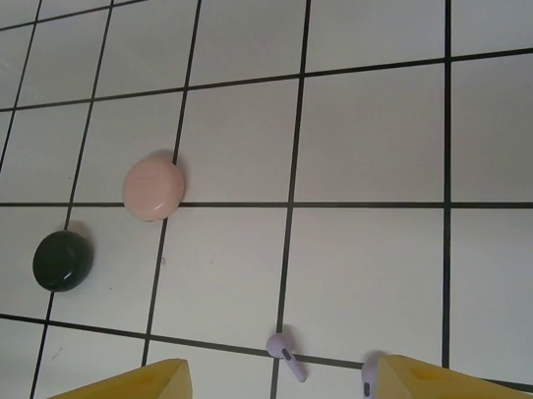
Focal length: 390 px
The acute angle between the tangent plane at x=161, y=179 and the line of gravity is 78 degrees.
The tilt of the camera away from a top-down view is 27 degrees.
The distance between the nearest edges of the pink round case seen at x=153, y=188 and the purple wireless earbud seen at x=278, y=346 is 118 mm.
